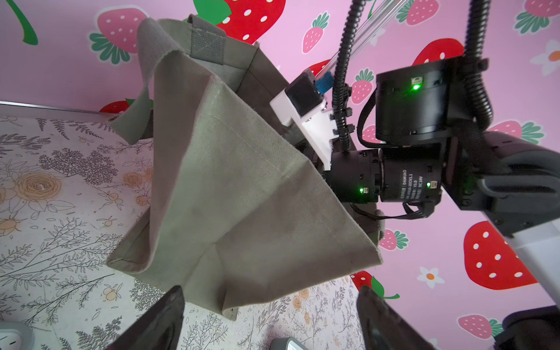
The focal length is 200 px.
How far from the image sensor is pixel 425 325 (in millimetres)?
624

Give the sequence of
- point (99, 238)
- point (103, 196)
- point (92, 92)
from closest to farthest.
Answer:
1. point (99, 238)
2. point (103, 196)
3. point (92, 92)

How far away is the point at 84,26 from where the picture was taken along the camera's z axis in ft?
0.892

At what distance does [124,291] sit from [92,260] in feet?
0.186

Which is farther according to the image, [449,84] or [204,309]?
[204,309]

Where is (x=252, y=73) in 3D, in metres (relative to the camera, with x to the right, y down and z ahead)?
(-0.031, -0.146, 0.284)

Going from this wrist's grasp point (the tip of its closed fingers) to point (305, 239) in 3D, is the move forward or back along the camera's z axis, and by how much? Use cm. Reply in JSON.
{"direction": "forward", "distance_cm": 10.1}

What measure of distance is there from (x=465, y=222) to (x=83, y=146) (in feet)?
2.849

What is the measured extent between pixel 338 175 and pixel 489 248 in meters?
0.607

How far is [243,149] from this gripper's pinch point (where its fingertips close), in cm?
10.8

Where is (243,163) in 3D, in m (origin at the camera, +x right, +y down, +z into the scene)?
(-0.028, -0.014, 0.178)

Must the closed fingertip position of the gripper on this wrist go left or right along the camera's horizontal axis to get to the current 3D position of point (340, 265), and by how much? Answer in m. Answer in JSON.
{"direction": "right", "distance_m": 0.064}

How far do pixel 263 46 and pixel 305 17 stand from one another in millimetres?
114

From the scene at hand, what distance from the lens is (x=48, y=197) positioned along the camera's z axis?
25.9cm

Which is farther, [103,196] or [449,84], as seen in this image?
[103,196]

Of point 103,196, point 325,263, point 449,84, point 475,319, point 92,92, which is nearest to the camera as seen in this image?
point 449,84

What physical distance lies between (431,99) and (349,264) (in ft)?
0.487

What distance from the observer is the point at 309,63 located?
0.608 metres

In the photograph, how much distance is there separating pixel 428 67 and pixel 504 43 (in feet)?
1.804

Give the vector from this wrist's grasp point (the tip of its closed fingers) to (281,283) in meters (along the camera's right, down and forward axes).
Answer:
(0.009, 0.064, 0.139)

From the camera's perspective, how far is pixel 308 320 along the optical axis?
0.443m

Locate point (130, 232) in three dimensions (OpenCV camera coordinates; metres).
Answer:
(-0.216, 0.073, 0.295)

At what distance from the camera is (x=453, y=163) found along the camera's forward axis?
166 mm

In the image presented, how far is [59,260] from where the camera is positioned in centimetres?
23.7

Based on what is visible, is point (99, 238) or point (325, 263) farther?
point (99, 238)

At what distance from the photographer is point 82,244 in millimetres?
258

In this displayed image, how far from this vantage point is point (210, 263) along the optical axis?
0.310m
